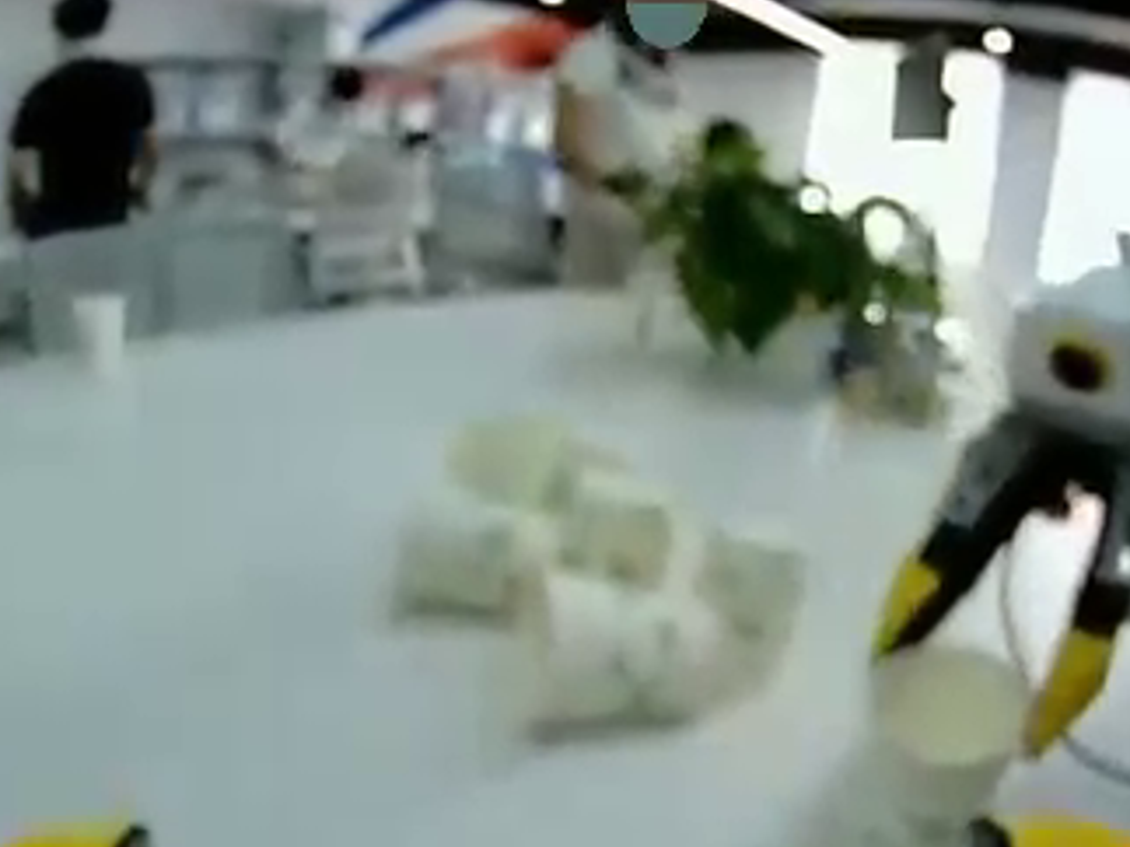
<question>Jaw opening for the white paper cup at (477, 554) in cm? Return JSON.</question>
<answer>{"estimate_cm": 8.2}</answer>
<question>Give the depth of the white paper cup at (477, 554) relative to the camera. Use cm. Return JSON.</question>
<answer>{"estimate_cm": 40.2}</answer>
